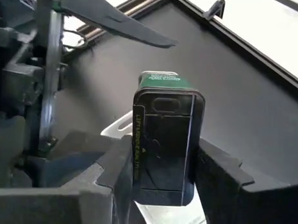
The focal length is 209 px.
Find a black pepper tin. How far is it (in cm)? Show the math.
Location: (166, 144)
Endpoints: (132, 137), (198, 141)
Size in the image = √((198 − 132)² + (141 − 137)²) = 66 px
Physical size ≈ 2.8 cm
Depth = focal length × physical size / size in the image = 209 × 2.8 / 66 = 8.9 cm
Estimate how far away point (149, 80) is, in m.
0.101
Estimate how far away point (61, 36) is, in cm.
14.3
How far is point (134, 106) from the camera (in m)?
0.085
